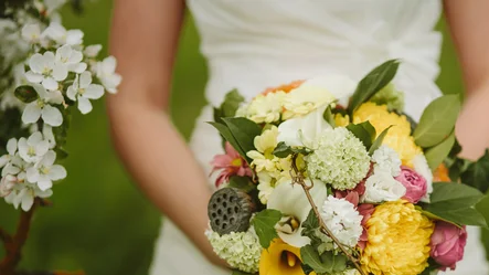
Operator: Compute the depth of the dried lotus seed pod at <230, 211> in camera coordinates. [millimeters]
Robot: It's about 1196 millimeters away.
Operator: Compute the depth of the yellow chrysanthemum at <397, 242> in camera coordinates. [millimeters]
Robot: It's about 1167 millimeters away.
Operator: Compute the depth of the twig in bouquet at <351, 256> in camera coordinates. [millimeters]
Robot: It's about 1143 millimeters away.
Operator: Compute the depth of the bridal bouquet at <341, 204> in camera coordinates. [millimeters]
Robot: It's about 1137 millimeters away.
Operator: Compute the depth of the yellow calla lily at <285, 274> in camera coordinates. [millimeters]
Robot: It's about 1206 millimeters away.
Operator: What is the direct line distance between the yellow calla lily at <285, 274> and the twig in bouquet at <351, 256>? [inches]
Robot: 3.7 inches or so.
